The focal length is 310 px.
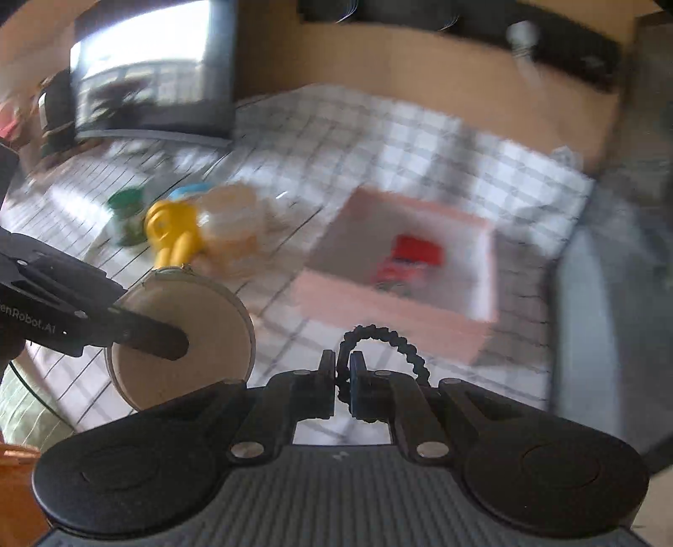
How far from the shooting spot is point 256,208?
33.3 cm

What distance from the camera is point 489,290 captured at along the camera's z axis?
0.320 meters

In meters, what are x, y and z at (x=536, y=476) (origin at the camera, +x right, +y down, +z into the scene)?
(0.036, 0.036, 0.043)

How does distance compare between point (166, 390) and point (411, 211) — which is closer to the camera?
point (166, 390)

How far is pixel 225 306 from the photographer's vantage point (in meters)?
0.192

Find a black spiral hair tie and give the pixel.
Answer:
(391, 339)

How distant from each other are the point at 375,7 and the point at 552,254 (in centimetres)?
44.3

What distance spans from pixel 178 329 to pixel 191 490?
145 mm

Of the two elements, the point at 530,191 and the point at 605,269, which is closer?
the point at 605,269

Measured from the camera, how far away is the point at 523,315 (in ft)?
1.202

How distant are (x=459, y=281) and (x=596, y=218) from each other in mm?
203

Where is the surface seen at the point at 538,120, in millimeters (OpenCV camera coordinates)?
(277, -224, 344)

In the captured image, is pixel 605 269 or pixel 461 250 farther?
pixel 461 250

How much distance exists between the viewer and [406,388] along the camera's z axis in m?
0.085

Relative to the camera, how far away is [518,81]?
0.325 meters

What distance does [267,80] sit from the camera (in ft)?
1.636

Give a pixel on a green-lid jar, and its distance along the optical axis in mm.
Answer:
[126, 210], 362 mm

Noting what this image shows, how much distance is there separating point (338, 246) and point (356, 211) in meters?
0.065

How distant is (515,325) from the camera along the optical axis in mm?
353
